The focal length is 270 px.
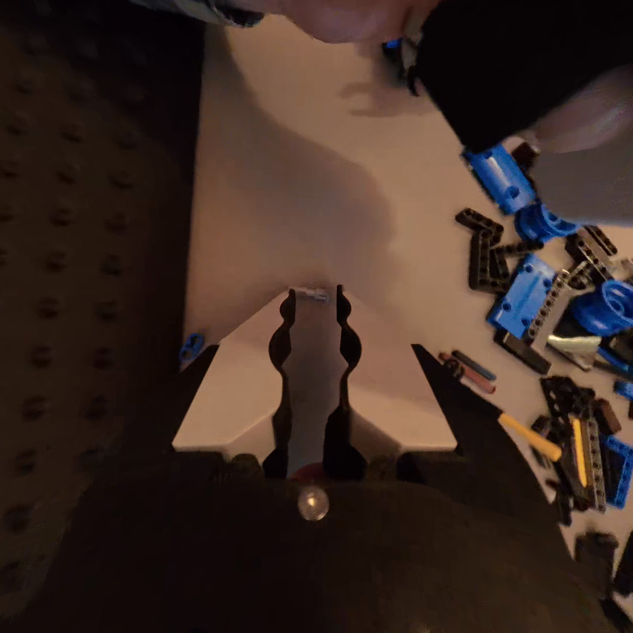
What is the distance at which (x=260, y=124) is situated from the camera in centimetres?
16.9

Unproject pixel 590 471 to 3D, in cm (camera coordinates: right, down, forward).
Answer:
(16.9, 9.5, 16.5)

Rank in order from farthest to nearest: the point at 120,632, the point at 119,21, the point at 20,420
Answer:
the point at 119,21 → the point at 20,420 → the point at 120,632

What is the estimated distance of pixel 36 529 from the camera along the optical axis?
109mm

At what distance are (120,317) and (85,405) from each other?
0.132 feet

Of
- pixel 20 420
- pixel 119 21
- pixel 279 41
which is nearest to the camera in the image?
pixel 20 420

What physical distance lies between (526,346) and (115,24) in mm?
298

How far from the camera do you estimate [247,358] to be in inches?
3.42

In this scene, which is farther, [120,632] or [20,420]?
[20,420]

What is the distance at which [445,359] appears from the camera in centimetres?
16.4

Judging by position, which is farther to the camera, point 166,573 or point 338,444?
point 338,444

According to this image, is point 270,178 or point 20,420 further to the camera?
point 270,178

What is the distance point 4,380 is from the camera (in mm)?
114

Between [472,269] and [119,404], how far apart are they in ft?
0.69

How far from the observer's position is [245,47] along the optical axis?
0.571ft

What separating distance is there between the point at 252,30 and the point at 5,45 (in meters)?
0.13

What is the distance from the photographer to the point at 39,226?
0.12 m

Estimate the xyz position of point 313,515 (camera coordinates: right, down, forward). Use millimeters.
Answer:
(-1, 38, 51)

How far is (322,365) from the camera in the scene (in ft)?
0.51

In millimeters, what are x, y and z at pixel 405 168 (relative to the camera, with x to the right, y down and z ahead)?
(60, -100, 182)

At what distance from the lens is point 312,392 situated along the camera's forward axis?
154 mm

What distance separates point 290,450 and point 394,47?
265mm

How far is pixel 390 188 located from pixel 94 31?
0.18 metres
